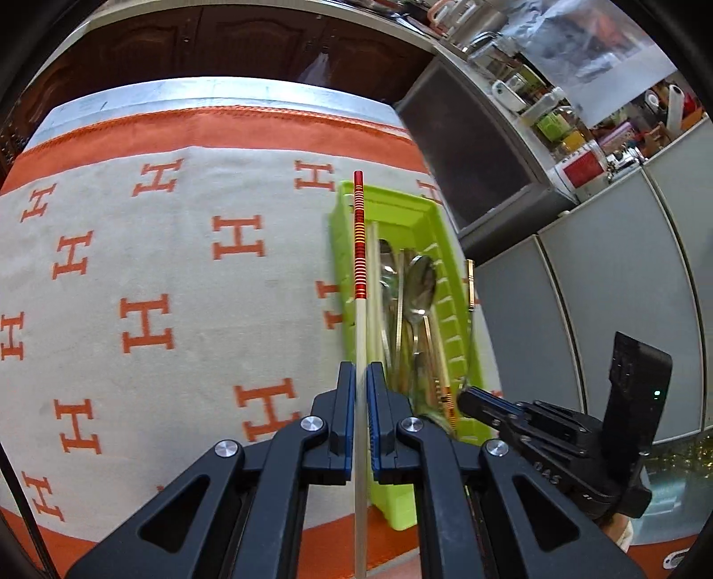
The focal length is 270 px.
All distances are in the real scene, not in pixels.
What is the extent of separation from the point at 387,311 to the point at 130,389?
22.8 cm

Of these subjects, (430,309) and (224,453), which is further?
(430,309)

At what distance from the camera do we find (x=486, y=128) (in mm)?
551

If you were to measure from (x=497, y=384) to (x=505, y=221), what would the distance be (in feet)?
1.520

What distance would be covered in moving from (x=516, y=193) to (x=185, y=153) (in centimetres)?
65.2

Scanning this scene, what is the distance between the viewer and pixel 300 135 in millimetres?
297

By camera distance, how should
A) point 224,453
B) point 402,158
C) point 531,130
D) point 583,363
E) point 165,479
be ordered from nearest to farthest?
point 224,453
point 165,479
point 402,158
point 583,363
point 531,130

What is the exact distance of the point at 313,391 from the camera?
210 mm

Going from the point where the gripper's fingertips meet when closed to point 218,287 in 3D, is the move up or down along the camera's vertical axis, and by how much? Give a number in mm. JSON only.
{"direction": "up", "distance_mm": 47}

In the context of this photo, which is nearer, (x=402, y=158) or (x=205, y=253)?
(x=205, y=253)

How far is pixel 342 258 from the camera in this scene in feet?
0.789

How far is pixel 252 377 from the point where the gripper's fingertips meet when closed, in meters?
0.102

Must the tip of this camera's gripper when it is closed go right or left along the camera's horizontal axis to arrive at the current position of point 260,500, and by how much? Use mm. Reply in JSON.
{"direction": "left", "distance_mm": 21}

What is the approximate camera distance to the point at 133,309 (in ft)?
0.539

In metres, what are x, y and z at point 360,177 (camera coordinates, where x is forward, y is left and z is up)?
(0.169, -0.004, 0.083)

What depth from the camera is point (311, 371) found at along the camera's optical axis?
21.5cm

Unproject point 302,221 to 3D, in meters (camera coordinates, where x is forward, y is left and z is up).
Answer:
(0.256, 0.052, 0.080)

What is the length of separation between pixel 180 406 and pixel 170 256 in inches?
4.80

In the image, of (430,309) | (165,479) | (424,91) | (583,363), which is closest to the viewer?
(165,479)

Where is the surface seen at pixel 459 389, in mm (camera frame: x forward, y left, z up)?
(248, -103, -87)

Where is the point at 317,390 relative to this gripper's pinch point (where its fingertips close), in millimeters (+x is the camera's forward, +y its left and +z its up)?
(81, 30, -36)

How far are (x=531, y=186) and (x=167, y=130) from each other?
684 millimetres

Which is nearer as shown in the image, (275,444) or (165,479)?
(275,444)

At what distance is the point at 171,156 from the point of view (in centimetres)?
21.3

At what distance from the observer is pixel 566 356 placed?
478 mm

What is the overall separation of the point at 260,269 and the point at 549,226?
1.981 ft

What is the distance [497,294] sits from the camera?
2.093 ft
